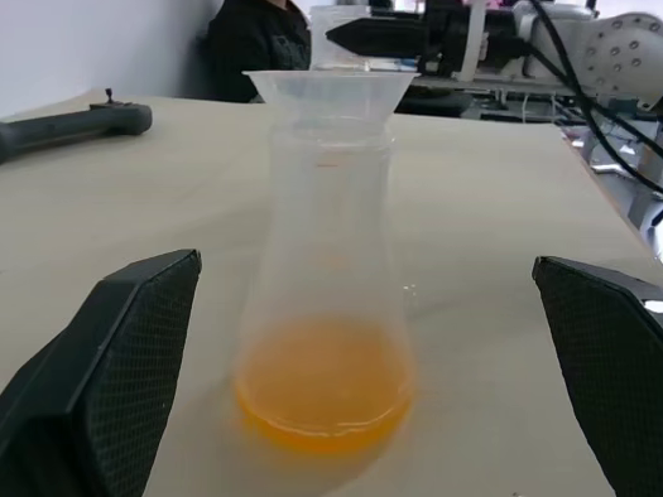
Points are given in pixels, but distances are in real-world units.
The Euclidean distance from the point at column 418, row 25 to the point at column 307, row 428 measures 26 centimetres.
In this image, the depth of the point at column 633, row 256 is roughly 37 centimetres.
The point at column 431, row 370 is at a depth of 25 centimetres.
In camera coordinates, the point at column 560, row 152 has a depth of 63 centimetres.
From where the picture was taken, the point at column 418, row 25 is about 33 centimetres away.
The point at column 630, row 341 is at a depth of 7 centimetres.
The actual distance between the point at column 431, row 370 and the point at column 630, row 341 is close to 19 centimetres.
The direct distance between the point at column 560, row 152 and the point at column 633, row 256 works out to 29 centimetres.
